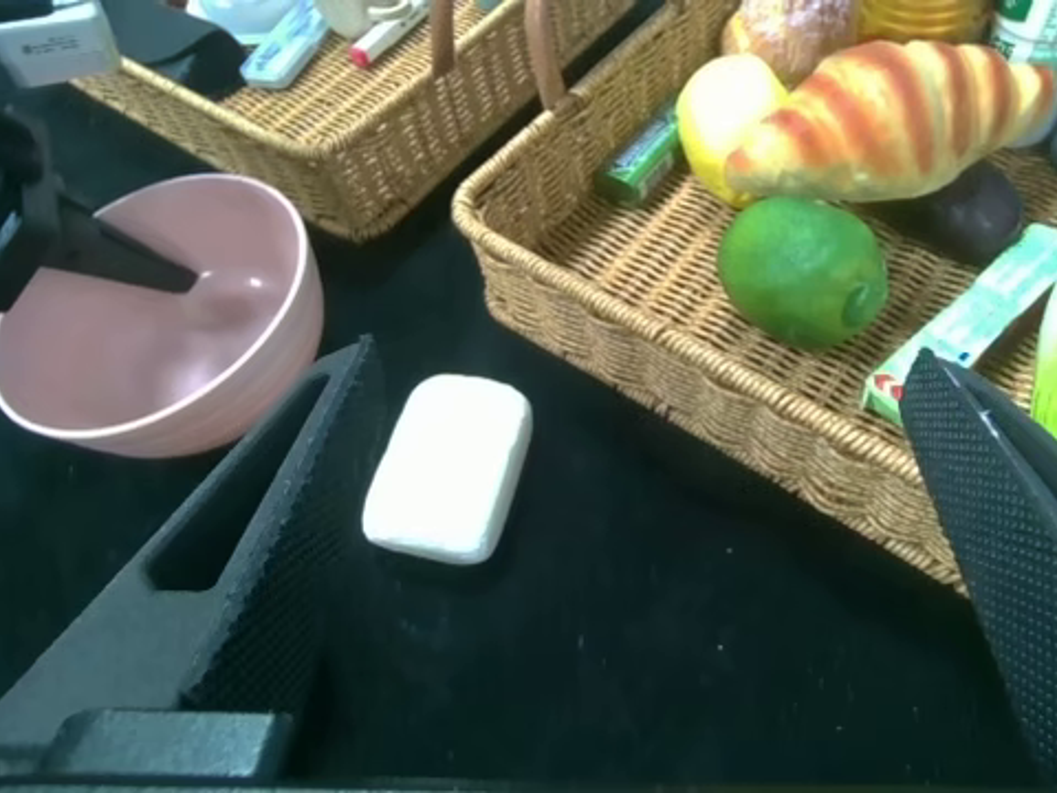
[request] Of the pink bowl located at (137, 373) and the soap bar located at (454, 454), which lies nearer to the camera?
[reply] The soap bar, by the look of it.
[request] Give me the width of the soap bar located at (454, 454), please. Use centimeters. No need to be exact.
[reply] 6 cm, roughly.
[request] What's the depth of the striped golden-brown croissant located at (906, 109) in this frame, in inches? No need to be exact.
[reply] It's roughly 12 in from the lens.
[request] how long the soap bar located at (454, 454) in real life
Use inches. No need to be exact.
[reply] 3 in.
